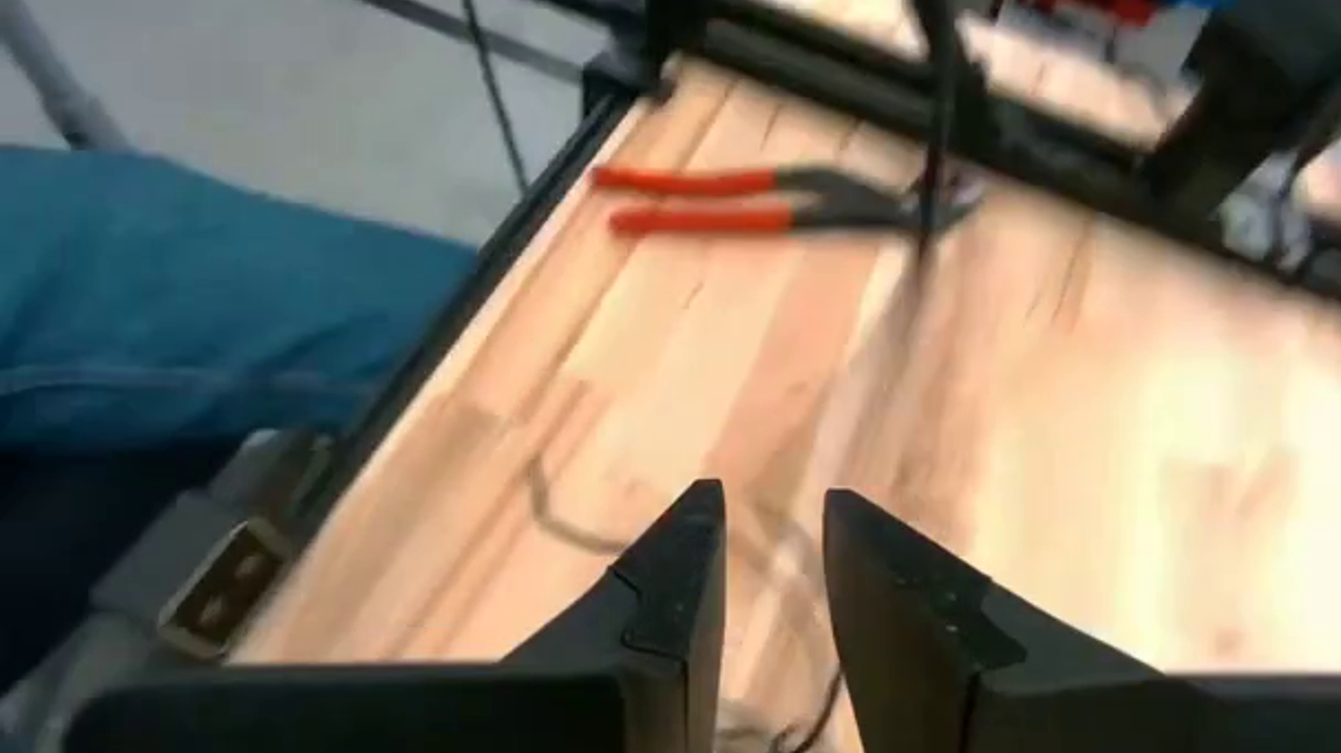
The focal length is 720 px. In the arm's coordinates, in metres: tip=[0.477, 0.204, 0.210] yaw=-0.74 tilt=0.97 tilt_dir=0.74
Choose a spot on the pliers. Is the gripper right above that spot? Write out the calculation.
Pliers: pixel (851, 204)
Where the gripper would land: (669, 740)
Error right in the picture: about 0.099 m
Error up in the picture: about 0.296 m
Picture right, in the arm's axes = (cos(yaw), sin(yaw)) = (cos(-0.74), sin(-0.74)) = (0.738, -0.674)
Picture up, in the arm's axes = (-sin(yaw), cos(yaw)) = (0.674, 0.738)
Move = error right * picture right + error up * picture up = 0.099 * (0.738, -0.674) + 0.296 * (0.674, 0.738) = (0.273, 0.152) m
New position = tip + move = (0.477, 0.204) + (0.273, 0.152) = (0.750, 0.356) m
Distance to move = sqrt(0.273^2 + 0.152^2) = 0.312 m
Lined up (within 0.02 m)? 0.312 >= 0.02, so no
